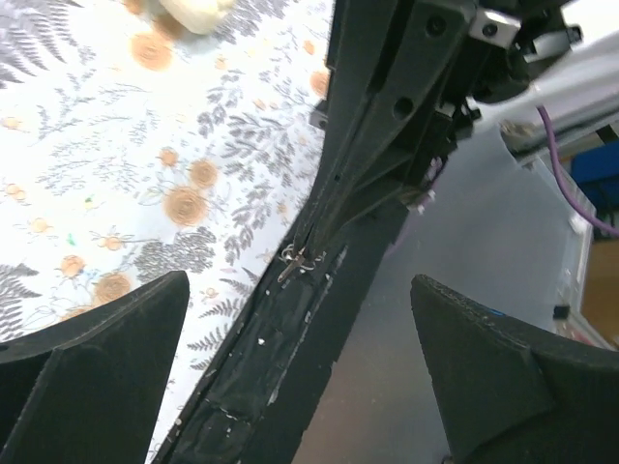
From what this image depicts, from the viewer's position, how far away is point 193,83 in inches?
16.59

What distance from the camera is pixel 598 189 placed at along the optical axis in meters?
2.181

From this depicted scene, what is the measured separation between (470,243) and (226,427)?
1.494 feet

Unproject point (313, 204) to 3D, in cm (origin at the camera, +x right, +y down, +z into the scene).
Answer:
(0.6, -1.5, 17.8)

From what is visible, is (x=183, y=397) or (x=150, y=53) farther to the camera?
(x=150, y=53)

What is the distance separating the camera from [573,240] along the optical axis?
778 millimetres

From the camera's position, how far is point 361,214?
20.4 centimetres

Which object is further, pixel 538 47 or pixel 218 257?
pixel 218 257

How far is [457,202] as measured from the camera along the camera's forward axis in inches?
24.08

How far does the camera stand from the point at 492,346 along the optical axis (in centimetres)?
8.6

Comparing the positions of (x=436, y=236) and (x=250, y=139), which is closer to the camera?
(x=250, y=139)

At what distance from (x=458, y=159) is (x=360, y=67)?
53.0 cm

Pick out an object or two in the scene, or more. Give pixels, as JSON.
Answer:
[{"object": "key", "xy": [295, 263]}]

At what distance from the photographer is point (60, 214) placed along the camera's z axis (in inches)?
13.12

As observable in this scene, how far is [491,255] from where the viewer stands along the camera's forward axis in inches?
24.83

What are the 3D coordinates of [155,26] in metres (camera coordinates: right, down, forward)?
(-0.161, -0.229, 0.411)

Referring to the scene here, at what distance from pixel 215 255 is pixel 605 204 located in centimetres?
257.0

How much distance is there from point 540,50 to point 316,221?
137 millimetres
